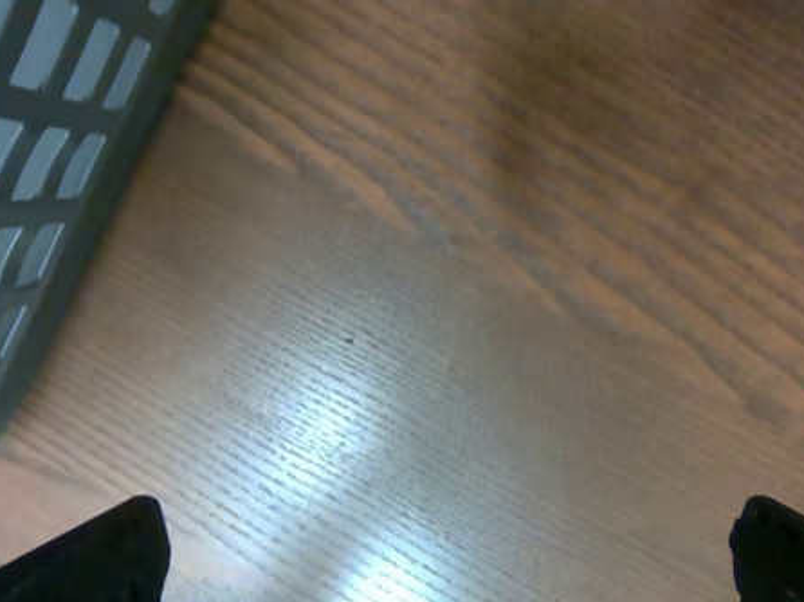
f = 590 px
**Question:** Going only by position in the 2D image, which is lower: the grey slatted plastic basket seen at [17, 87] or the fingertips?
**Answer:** The fingertips

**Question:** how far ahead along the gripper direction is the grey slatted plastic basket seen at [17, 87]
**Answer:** 3.7 inches

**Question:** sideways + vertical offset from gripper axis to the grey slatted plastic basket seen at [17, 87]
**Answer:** Left: 4.4 inches, then up: 2.4 inches

